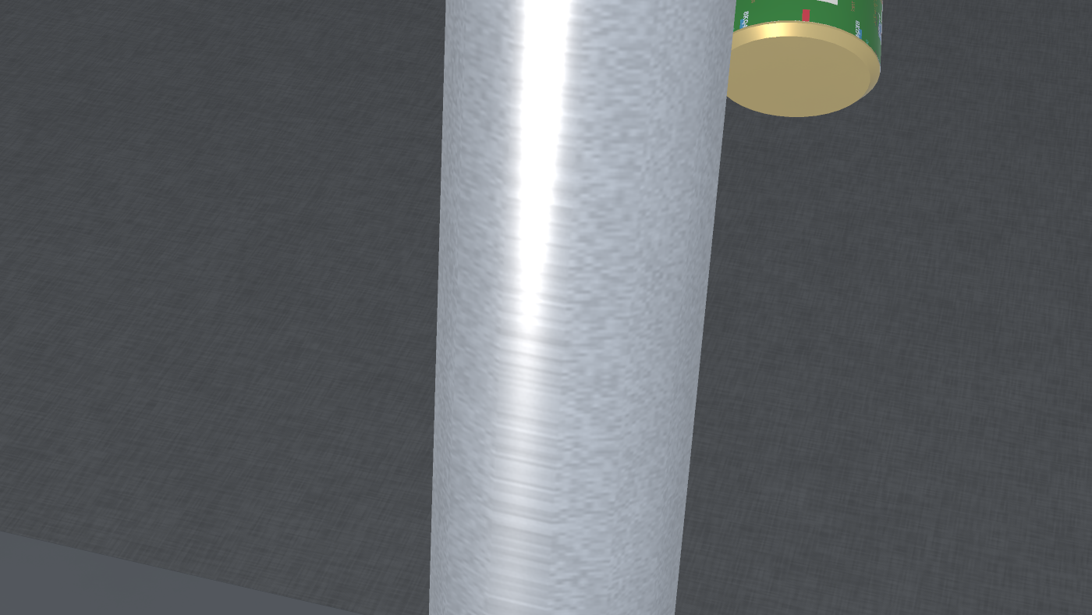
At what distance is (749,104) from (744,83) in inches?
0.68

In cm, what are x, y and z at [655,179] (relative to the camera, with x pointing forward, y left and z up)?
(30.3, -1.8, 2.1)

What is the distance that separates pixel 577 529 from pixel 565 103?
3.17 inches

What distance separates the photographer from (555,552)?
0.332 m

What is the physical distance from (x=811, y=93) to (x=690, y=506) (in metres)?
1.139

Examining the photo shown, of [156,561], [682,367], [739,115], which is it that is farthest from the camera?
[739,115]

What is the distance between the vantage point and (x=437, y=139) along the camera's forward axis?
2.453 m

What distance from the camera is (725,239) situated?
7.471 ft

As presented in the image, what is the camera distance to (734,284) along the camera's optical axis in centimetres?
220.6

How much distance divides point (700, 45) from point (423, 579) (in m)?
1.562

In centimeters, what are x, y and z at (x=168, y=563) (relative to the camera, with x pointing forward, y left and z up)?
(183.5, 37.4, -25.3)

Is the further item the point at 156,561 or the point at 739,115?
the point at 739,115

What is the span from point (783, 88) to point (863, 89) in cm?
3.4

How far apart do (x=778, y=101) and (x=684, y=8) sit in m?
0.531

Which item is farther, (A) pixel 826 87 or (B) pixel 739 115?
(B) pixel 739 115

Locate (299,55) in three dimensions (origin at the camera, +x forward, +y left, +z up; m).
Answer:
(2.623, 0.348, 0.356)

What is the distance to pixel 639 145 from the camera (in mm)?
298

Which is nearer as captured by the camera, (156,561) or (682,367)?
(682,367)

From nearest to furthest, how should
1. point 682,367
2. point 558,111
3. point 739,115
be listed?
point 558,111
point 682,367
point 739,115

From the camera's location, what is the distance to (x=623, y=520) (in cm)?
33.2

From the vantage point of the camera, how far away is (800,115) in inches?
32.41

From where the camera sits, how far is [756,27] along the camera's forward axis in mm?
769

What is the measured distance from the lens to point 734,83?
80.5 cm
